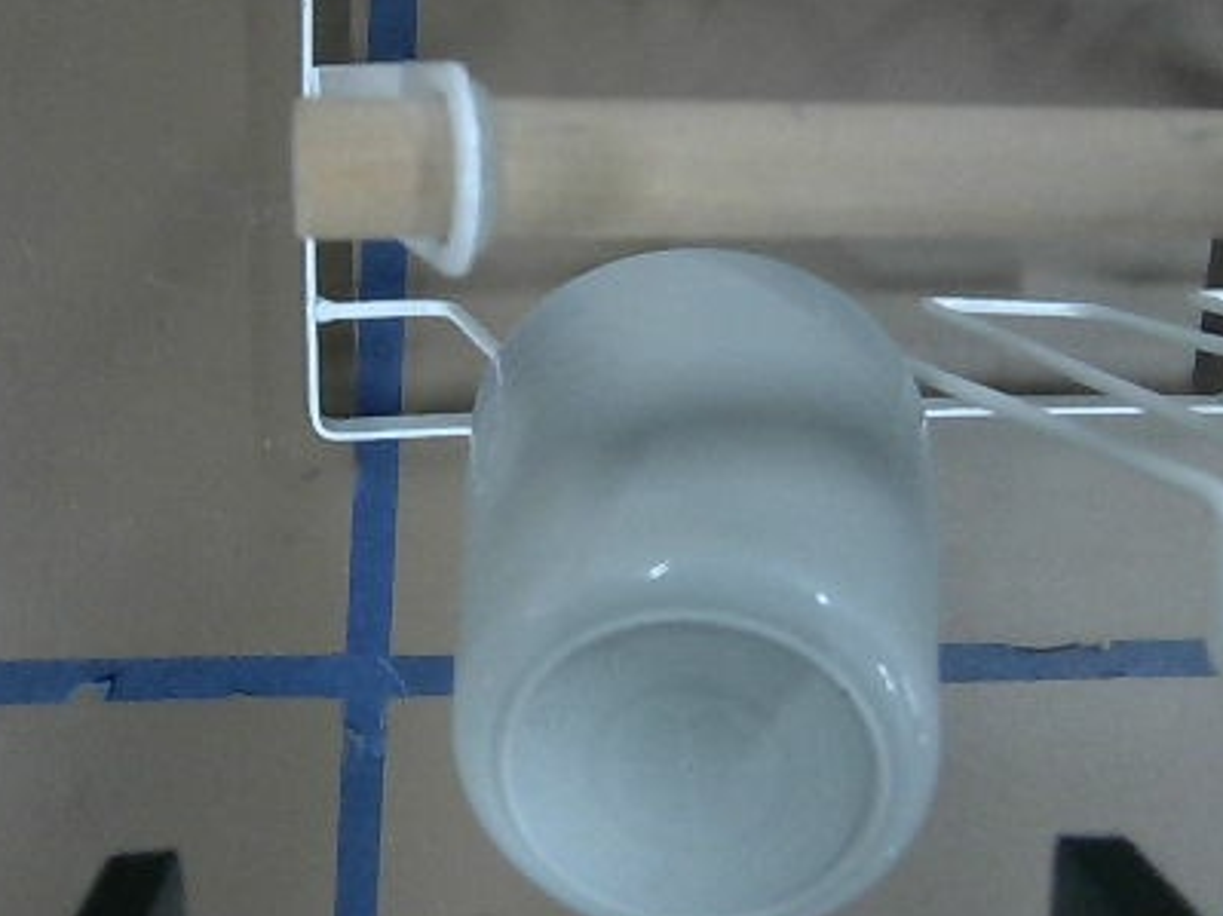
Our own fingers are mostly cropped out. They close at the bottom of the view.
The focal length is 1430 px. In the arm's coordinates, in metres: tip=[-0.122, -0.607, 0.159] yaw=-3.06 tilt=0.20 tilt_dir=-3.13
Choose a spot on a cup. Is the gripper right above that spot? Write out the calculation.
Cup: pixel (697, 660)
Going straight down, the gripper lands at: (588, 840)
Gap right in the picture ≈ 0.011 m
Gap up in the picture ≈ 0.023 m
Picture right, in the arm's axes = (cos(yaw), sin(yaw)) = (cos(-3.06), sin(-3.06)) = (-0.997, -0.082)
Picture up, in the arm's axes = (-sin(yaw), cos(yaw)) = (0.082, -0.997)
Move = gap right · picture right + gap up · picture up = 0.011 · (-0.997, -0.082) + 0.023 · (0.082, -0.997) = (-0.009, -0.024) m
Goal = tip + move = (-0.122, -0.607) + (-0.009, -0.024) = (-0.131, -0.631) m
Distance to move = √((-0.009)² + (-0.024)²) = 0.026 m
Lined up (within 0.02 m)? 0.026 ≥ 0.02, so no
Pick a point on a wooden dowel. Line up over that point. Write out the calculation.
Wooden dowel: pixel (590, 170)
Going straight down, the gripper lands at: (588, 840)
Gap right in the picture ≈ -0.006 m
Gap up in the picture ≈ 0.078 m
Picture right, in the arm's axes = (cos(yaw), sin(yaw)) = (cos(-3.06), sin(-3.06)) = (-0.997, -0.082)
Picture up, in the arm's axes = (-sin(yaw), cos(yaw)) = (0.082, -0.997)
Move = gap right · picture right + gap up · picture up = -0.006 · (-0.997, -0.082) + 0.078 · (0.082, -0.997) = (0.012, -0.077) m
Goal = tip + move = (-0.122, -0.607) + (0.012, -0.077) = (-0.110, -0.684) m
Distance to move = √(0.012² + (-0.077)²) = 0.078 m
Lined up before the move (within 0.02 m)? 0.078 ≥ 0.02, so no
